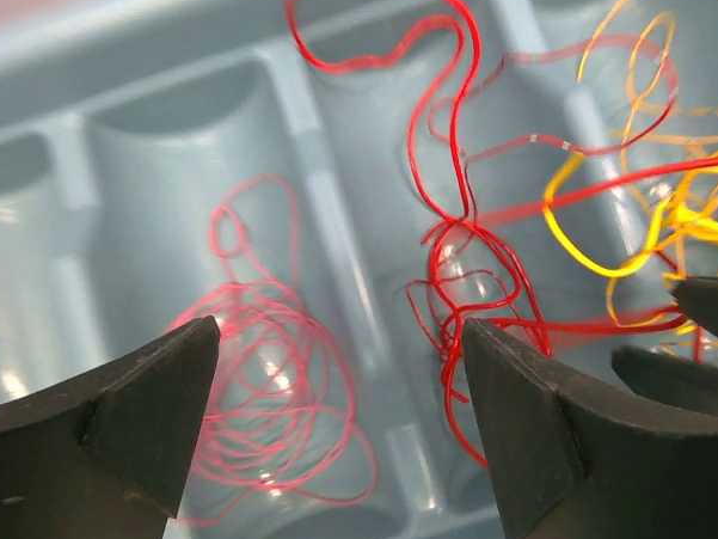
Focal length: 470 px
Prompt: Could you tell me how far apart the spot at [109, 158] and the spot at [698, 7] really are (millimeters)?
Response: 335

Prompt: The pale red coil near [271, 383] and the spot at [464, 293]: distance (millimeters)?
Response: 121

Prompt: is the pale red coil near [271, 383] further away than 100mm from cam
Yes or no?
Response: Yes

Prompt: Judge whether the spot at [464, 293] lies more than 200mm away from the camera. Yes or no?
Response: Yes

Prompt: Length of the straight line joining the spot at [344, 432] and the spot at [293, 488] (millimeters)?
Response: 43

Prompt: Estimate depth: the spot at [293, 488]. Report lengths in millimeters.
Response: 256

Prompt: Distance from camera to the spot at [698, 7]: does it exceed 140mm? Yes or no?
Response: Yes

